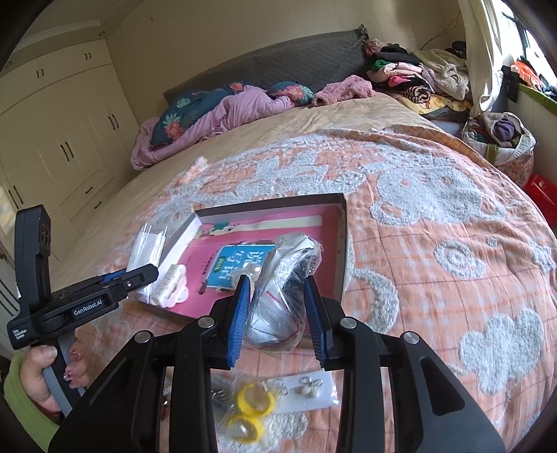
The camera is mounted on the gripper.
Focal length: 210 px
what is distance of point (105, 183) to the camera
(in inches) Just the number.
71.9
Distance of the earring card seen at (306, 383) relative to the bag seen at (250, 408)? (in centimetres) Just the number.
5.8
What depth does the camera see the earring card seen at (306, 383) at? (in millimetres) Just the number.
158
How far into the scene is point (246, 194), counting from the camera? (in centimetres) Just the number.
48.2
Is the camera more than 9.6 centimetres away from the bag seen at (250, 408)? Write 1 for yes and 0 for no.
1
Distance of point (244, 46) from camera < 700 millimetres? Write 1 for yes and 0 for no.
0
